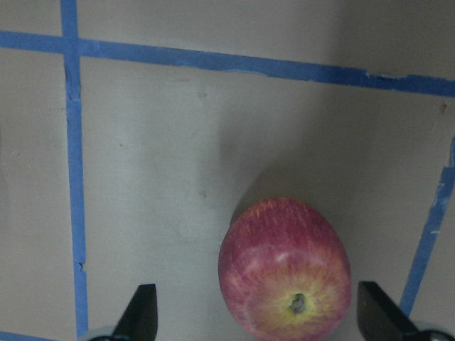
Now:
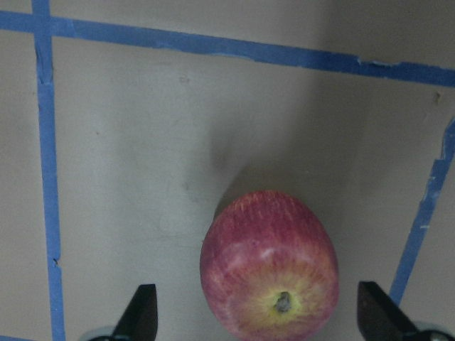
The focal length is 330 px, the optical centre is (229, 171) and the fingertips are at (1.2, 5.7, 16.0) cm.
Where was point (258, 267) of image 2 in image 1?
[274, 270]
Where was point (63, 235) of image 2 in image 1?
[88, 241]
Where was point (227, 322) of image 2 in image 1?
[245, 322]
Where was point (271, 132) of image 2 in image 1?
[284, 142]
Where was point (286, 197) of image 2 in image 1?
[299, 204]
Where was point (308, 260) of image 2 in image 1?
[321, 263]
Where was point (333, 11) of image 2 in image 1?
[341, 28]
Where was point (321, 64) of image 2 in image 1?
[331, 78]
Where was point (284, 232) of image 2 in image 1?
[298, 237]
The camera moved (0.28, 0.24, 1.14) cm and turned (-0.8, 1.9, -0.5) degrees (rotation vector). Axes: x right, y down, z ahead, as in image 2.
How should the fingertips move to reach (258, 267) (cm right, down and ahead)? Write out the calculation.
Same point in image 1: (274, 270)
Lens distortion: small
Corrected for the turn = (274, 270) rotated by (0.8, -1.9, 0.5) degrees = (262, 265)
Parallax in x = 262 − 258 = 4 px, too small to triangulate
Estimated depth ≈ 15.3 cm
Right of the camera = (x − centre x) × depth / focal length = (258 − 229) × 15.3 / 330 = 1.3 cm
Down from the camera = (y − centre y) × depth / focal length = (267 − 171) × 15.3 / 330 = 4.5 cm
From the fingertips = (right, down, depth) − fingertips = (1.3, 4.5, 15.3) − (1.2, 5.7, 16.0) = (0.1, -1.2, -0.7) cm
Between the fingers? maybe
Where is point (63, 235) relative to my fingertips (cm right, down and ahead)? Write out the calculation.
Same point in image 1: (88, 241)
Lens distortion: small
Corrected for the turn = (88, 241) rotated by (0.8, -1.9, 0.5) degrees = (75, 236)
Parallax in x = 75 − 63 = 12 px
Pixels from centre = 75 − 229 = -154 px
Depth = (focal length × move right − pixels from centre × move ahead) / parallax = (330 × 0.28 − (-154) × 1.14) / 12 = (92.4 − (-175.56)) / 12 = 267.96 / 12 = 22.3 cm
Right of the camera = (x − centre x) × depth / focal length = (63 − 229) × 22.3 / 330 = -11.2 cm
Down from the camera = (y − centre y) × depth / focal length = (235 − 171) × 22.3 / 330 = 4.3 cm
From the fingertips = (right, down, depth) − fingertips = (-11.2, 4.3, 22.3) − (1.2, 5.7, 16.0) = (-12.4, -1.4, 6.3) cm
Between the fingers? no
